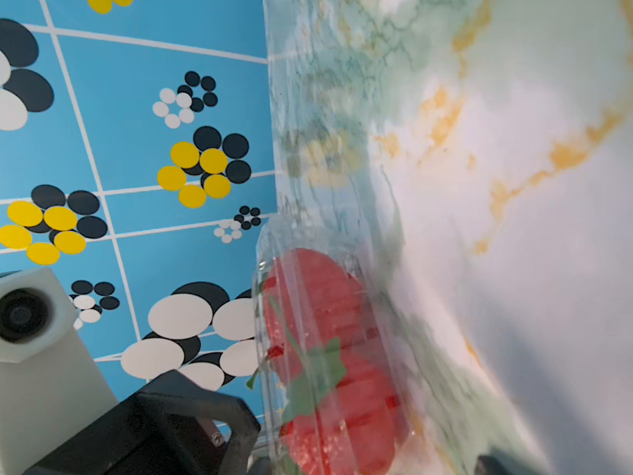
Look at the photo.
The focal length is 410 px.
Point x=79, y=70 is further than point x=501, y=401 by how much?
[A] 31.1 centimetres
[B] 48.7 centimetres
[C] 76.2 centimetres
[A]
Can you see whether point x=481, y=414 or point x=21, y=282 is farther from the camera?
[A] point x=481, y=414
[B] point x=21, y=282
[B]
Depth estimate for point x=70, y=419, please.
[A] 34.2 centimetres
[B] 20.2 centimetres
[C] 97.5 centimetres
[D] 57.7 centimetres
[B]
